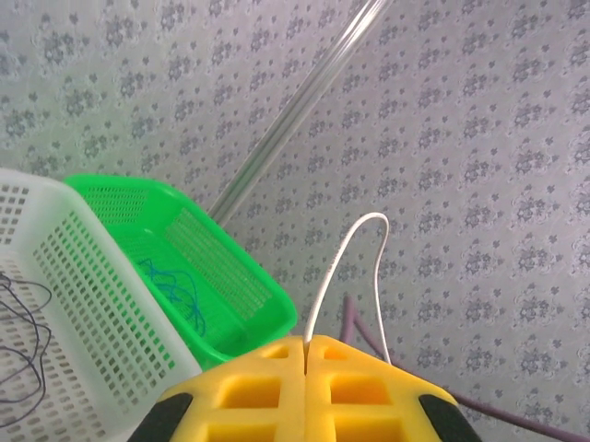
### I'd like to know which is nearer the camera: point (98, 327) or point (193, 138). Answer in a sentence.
Pretty sure it's point (98, 327).

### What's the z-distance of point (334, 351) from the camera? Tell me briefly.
8.1 cm from the camera.

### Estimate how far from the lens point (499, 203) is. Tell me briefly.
Somewhere near 66.1 cm.

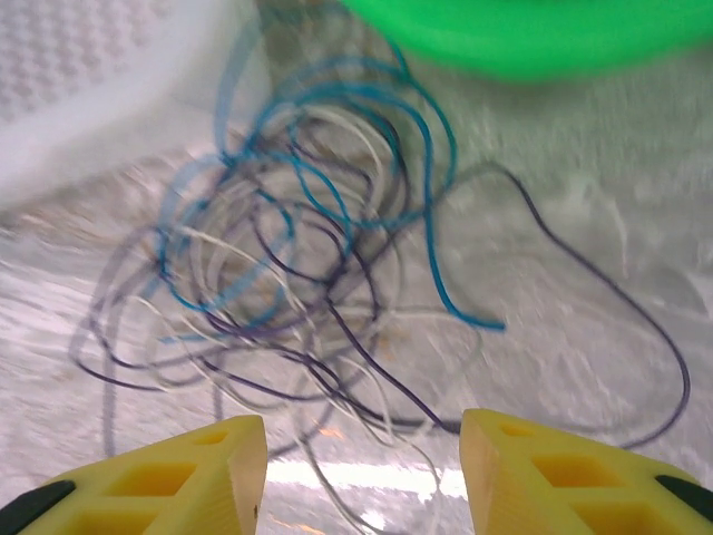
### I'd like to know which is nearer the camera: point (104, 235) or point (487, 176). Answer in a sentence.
Pretty sure it's point (487, 176).

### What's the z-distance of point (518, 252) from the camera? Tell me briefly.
17.7 cm from the camera.

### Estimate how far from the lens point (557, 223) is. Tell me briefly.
Somewhere near 17.3 cm.

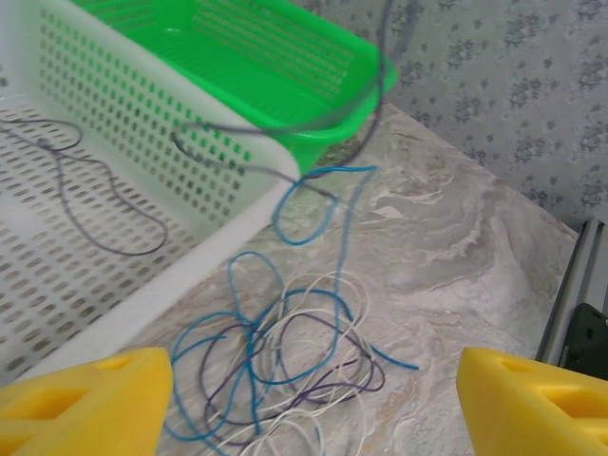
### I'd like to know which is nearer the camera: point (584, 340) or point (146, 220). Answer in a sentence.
Pretty sure it's point (146, 220).

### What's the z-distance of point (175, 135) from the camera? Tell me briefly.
30.9 cm from the camera.

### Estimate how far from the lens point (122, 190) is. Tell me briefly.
Somewhere near 33.4 cm.

